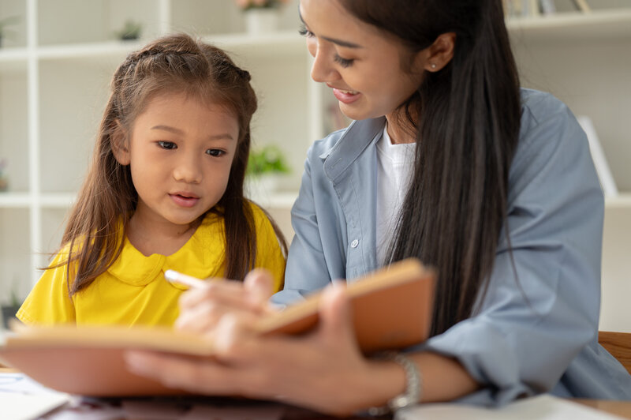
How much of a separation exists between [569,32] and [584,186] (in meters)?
1.35

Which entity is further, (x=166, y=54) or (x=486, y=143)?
(x=166, y=54)

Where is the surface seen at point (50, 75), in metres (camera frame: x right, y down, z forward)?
(-1.03, -0.52, 2.46)

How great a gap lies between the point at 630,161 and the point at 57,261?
1.90 m

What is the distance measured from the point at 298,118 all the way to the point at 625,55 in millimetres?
1227

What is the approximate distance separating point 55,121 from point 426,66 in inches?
75.3

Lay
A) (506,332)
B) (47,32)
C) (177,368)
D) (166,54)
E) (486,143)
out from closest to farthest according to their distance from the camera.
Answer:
1. (177,368)
2. (506,332)
3. (486,143)
4. (166,54)
5. (47,32)

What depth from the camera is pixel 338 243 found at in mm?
1215

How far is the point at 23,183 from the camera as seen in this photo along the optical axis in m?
2.82

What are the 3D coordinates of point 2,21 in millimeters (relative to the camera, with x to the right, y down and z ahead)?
(-1363, -820, 2756)

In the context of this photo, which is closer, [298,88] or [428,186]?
[428,186]

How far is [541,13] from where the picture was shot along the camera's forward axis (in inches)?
81.1

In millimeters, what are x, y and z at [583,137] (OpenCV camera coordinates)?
(413, -111, 975)

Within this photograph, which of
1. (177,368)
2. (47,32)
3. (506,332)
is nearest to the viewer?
(177,368)

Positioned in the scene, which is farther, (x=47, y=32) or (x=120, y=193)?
(x=47, y=32)

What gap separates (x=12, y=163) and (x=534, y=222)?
100 inches

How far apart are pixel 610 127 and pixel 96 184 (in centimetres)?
177

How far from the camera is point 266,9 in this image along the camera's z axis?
7.47 ft

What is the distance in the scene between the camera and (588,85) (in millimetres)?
2246

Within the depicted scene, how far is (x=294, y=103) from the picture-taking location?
2.59 metres

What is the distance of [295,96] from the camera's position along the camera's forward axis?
259cm

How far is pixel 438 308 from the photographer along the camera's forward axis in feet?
3.02

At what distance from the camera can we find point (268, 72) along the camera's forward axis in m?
2.58
